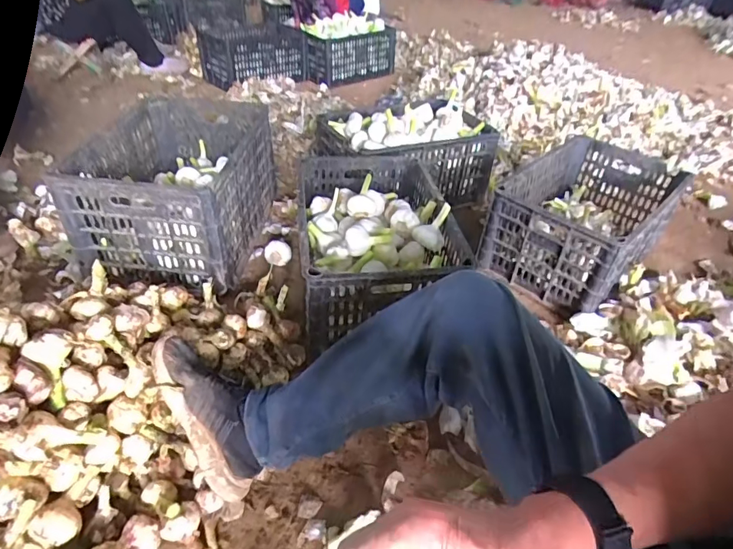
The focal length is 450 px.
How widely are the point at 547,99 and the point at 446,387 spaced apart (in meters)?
1.764

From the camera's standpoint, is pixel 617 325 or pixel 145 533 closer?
pixel 145 533

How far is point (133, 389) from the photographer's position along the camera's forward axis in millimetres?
682

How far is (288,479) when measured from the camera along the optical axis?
2.355 ft

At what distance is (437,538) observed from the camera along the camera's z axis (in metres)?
0.262

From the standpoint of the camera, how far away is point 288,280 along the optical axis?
1083 millimetres

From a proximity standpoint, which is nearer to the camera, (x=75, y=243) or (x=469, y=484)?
(x=469, y=484)

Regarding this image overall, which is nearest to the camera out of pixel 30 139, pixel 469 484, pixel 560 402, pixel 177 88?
pixel 560 402

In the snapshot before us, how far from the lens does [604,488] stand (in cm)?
28.8

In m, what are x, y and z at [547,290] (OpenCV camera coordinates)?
(0.415, 0.036, 1.038)

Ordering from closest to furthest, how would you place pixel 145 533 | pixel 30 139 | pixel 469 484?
pixel 145 533 → pixel 469 484 → pixel 30 139

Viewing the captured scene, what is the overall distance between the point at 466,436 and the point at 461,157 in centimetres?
82.2

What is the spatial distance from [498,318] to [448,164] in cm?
85.2

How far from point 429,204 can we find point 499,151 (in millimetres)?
764

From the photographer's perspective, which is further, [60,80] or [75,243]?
[60,80]

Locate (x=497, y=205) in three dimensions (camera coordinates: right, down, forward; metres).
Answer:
(0.295, -0.154, 1.018)

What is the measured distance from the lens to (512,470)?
0.433 metres

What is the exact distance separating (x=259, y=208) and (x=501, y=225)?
0.624 m

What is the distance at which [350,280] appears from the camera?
0.737 m

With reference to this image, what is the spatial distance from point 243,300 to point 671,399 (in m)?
0.866

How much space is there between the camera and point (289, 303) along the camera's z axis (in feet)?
3.347

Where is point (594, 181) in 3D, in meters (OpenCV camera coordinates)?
(0.653, -0.266, 1.296)

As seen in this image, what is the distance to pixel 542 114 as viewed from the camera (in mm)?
1841
